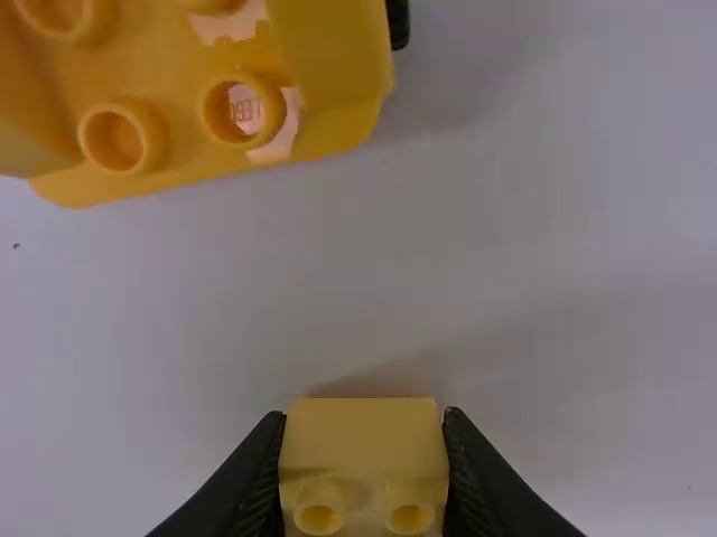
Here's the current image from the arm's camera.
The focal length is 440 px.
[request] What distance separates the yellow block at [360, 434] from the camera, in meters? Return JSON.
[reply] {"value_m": 0.084}
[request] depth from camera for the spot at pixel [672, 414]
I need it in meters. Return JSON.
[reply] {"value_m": 0.099}
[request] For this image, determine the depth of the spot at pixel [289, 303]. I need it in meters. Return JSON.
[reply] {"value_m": 0.090}
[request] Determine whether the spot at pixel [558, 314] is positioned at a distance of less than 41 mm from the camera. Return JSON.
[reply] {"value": false}
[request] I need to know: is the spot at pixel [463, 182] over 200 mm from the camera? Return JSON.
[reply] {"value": false}
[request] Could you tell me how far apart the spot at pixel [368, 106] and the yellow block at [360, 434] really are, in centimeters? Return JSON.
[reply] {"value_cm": 5.9}
